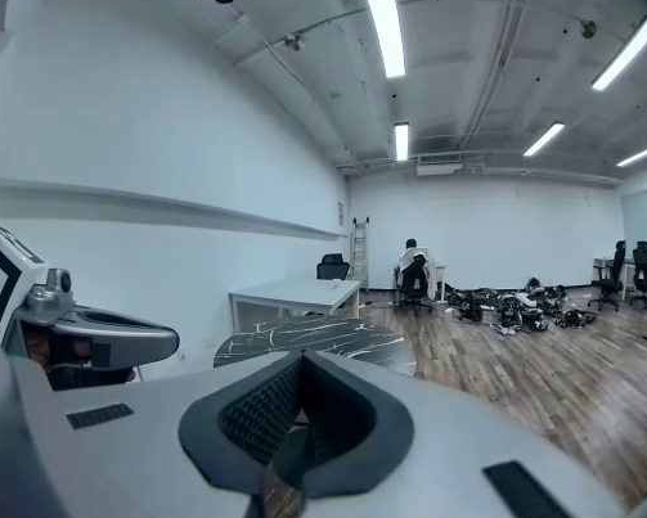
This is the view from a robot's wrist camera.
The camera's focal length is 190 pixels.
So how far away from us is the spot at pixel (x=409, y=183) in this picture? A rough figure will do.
approximately 4.5 m
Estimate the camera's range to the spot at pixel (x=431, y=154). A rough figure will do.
approximately 3.5 m
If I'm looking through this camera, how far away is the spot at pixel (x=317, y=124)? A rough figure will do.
approximately 2.7 m
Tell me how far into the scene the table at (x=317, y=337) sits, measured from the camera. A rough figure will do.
approximately 0.9 m
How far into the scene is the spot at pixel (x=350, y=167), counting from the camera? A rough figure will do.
approximately 4.3 m
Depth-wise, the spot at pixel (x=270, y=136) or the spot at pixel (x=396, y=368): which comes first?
the spot at pixel (x=396, y=368)
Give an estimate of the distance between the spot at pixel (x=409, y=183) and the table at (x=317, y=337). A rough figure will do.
approximately 4.8 m
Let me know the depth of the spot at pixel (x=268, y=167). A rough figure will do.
approximately 2.0 m
